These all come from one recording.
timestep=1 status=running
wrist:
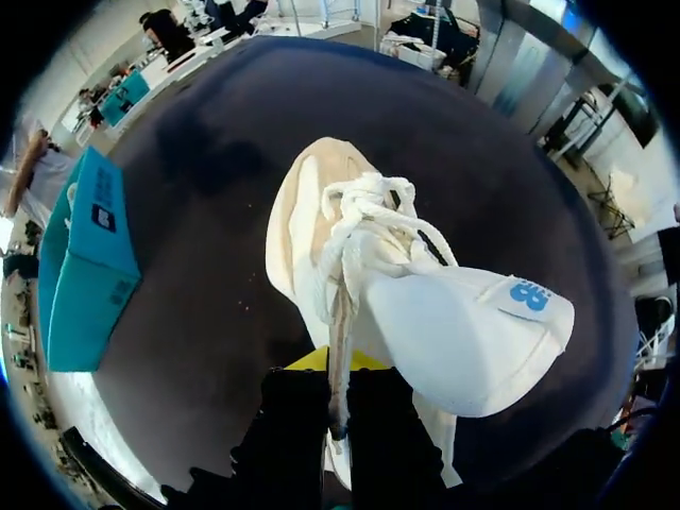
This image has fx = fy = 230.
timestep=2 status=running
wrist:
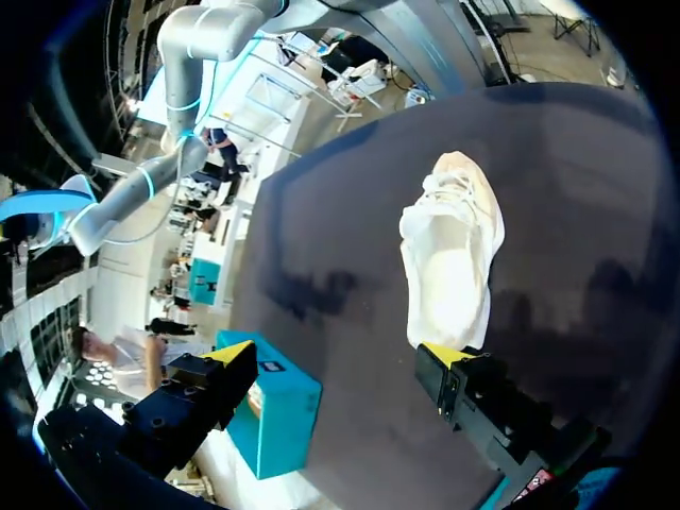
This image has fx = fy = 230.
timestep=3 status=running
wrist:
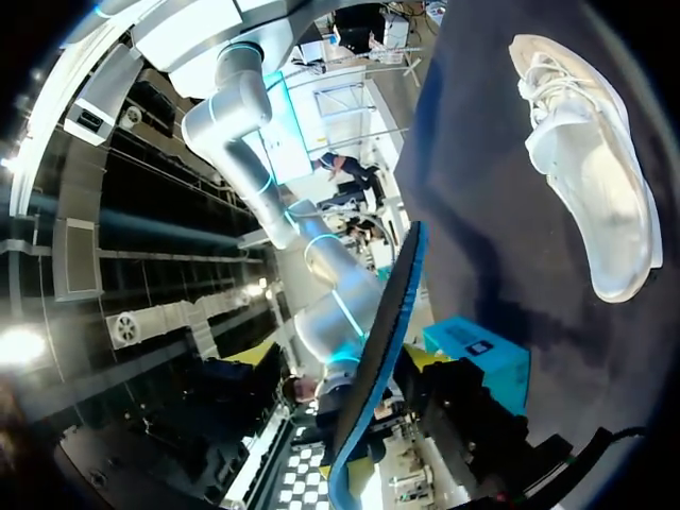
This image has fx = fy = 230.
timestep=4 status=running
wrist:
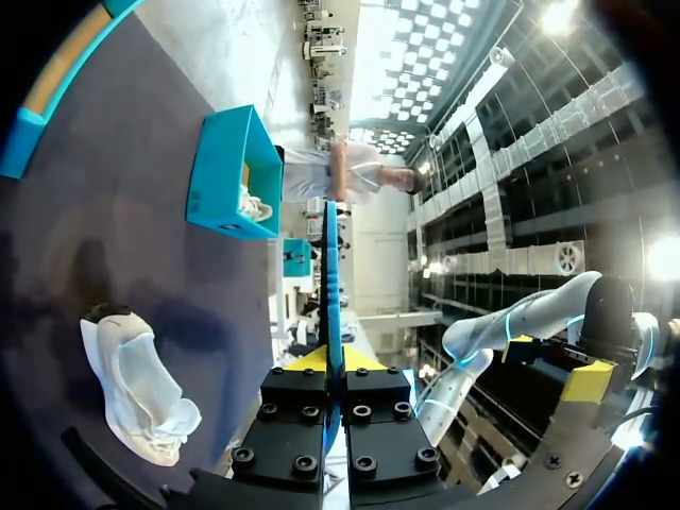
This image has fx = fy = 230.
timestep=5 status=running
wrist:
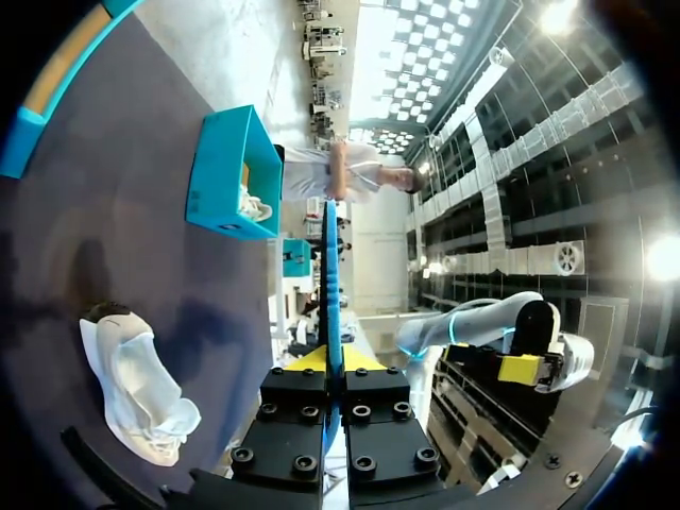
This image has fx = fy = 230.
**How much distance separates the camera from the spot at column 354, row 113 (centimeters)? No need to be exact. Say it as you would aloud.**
six hundred forty-three centimetres

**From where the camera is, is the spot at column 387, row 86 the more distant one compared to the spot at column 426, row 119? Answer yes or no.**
no

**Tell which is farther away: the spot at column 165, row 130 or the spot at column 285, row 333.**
the spot at column 285, row 333

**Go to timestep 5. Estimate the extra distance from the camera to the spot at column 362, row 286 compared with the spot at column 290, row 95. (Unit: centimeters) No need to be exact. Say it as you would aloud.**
three hundred twelve centimetres

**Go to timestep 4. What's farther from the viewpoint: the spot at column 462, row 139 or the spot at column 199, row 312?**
the spot at column 462, row 139

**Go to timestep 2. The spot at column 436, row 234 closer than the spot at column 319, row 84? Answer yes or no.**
yes

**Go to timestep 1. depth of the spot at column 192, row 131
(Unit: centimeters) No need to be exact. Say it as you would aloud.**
thirty-two centimetres

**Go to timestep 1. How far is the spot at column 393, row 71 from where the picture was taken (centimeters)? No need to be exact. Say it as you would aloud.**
thirty-two centimetres

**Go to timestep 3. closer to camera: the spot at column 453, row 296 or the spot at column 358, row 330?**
the spot at column 358, row 330

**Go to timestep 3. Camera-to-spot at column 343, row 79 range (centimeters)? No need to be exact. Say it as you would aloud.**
two hundred forty-seven centimetres

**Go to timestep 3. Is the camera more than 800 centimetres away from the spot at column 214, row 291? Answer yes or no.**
no

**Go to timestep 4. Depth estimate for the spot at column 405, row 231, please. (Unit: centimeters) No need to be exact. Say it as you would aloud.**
seven hundred thirty-eight centimetres

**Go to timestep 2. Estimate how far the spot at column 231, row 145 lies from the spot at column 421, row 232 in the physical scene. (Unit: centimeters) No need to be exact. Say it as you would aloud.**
three hundred forty-two centimetres

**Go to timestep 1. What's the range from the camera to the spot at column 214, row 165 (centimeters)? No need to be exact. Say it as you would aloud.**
twenty-eight centimetres

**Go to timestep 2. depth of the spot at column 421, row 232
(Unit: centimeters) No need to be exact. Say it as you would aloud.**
twenty-five centimetres

